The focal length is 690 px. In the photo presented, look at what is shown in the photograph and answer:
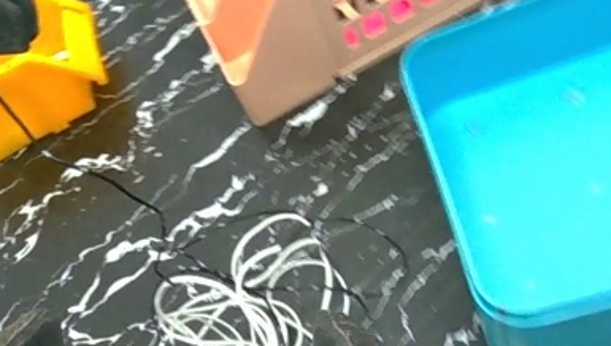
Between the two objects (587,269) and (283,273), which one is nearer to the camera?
(587,269)

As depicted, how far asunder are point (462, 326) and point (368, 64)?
0.211m

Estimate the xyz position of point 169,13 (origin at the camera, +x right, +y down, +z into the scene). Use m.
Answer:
(-0.125, -0.143, 0.627)

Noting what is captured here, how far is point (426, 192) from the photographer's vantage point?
41.0cm

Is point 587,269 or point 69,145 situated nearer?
point 587,269

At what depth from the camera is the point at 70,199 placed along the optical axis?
51.5 cm

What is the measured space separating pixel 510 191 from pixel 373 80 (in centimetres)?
13.6

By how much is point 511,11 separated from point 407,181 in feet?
0.352

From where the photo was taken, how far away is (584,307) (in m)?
0.286

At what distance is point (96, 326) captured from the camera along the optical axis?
0.428 meters

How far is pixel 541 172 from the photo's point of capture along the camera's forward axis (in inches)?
15.40

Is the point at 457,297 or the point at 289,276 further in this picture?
the point at 289,276

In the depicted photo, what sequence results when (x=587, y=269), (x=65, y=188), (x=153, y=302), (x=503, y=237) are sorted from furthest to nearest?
(x=65, y=188), (x=153, y=302), (x=503, y=237), (x=587, y=269)

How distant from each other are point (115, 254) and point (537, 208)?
268 millimetres

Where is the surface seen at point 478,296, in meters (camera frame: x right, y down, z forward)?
(0.072, 0.053, 0.299)

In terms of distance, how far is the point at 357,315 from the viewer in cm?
37.3

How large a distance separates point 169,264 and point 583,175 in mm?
247

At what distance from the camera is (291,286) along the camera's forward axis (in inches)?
15.69

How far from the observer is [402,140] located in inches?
17.37

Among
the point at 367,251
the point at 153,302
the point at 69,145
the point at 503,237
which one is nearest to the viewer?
the point at 503,237

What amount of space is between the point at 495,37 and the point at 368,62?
0.341ft

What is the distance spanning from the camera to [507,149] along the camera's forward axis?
0.407 metres

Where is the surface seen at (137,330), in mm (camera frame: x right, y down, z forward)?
(-105, 99, 414)
